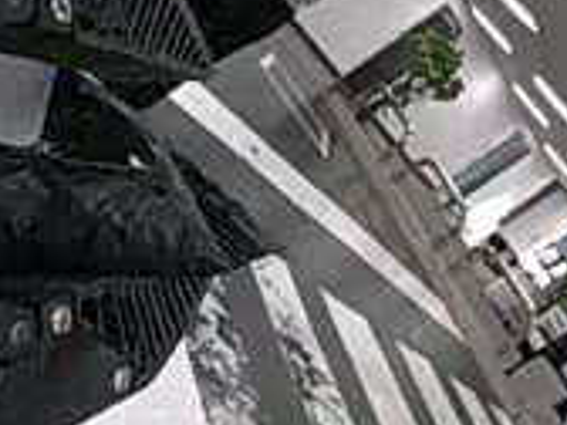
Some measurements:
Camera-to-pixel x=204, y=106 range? Roughly 4.54 m from the viewpoint.
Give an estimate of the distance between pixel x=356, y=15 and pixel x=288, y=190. That's roughly 3.83 m.
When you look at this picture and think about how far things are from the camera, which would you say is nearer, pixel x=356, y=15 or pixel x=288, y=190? Pixel x=288, y=190, by the look of it.
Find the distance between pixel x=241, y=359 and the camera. Roughly 2.75 m.
